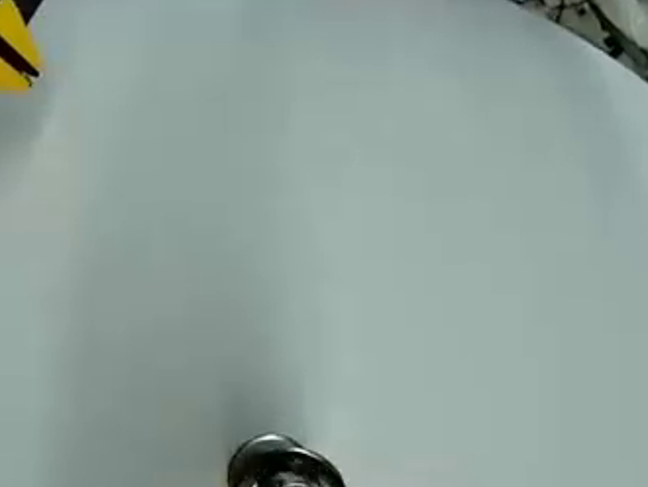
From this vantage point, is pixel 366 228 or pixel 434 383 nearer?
pixel 434 383

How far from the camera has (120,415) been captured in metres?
0.151

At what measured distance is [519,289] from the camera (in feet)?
0.746

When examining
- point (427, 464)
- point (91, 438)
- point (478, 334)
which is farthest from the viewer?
point (478, 334)

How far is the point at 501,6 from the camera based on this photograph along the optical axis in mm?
374

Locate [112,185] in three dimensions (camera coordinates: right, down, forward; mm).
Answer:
(-105, -33, 191)

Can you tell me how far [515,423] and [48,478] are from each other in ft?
0.782

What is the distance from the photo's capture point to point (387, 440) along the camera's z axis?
0.577 ft

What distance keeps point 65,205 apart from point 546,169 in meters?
0.312

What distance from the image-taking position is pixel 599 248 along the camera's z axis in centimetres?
26.5

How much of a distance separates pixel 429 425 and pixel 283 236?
0.117 meters

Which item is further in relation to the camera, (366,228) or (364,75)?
(364,75)

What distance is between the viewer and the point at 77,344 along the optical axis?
15.8cm

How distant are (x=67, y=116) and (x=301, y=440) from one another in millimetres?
217

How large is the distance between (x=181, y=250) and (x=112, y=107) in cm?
10.3

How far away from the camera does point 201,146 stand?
211 mm

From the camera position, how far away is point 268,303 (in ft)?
0.613

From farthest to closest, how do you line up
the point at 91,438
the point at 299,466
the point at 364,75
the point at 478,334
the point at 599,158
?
the point at 599,158
the point at 364,75
the point at 478,334
the point at 91,438
the point at 299,466

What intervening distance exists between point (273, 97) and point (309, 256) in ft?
0.335

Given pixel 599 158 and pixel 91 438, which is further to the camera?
pixel 599 158

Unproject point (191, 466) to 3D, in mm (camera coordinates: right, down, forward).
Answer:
(-55, 94, 151)

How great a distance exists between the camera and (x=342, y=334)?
0.624ft

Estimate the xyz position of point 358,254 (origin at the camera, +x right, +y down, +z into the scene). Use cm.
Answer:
(1.7, 0.5, 20.8)
